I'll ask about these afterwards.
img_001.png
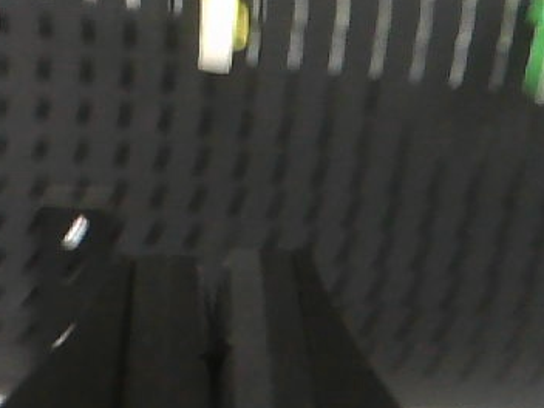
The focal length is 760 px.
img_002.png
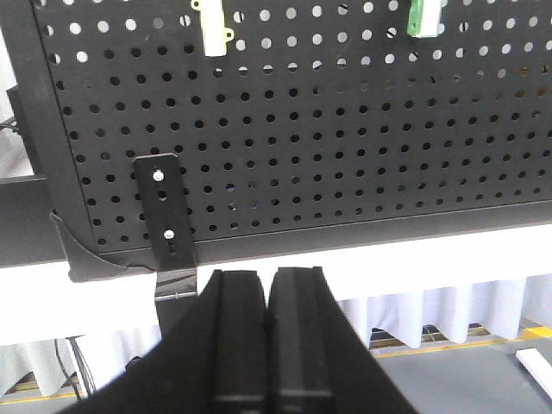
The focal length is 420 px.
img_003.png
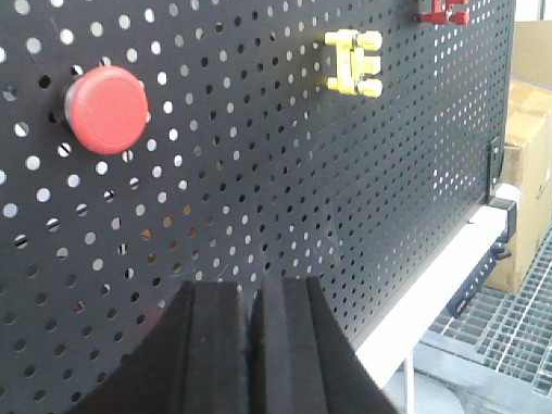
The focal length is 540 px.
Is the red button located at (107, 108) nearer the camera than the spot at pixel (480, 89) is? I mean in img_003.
Yes.
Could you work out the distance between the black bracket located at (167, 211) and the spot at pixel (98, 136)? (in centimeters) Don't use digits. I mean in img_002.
Seven centimetres.
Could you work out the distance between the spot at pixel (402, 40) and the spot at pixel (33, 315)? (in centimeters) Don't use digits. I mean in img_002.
Thirty-two centimetres.
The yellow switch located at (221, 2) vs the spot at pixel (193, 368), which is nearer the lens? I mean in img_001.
The spot at pixel (193, 368).
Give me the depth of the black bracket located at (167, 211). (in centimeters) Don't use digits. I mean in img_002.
Thirty centimetres.
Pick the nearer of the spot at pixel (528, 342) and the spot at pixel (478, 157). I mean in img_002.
The spot at pixel (478, 157).
